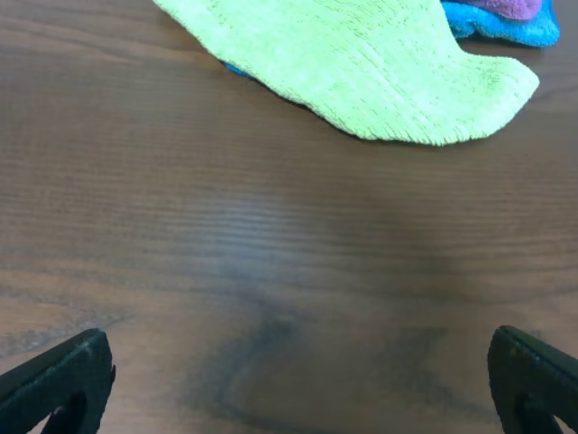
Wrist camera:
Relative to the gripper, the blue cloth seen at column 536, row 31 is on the right.
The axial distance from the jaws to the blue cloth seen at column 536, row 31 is 30.9 centimetres.
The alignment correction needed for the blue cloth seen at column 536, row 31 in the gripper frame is 21.2 centimetres right and 7.6 centimetres up.
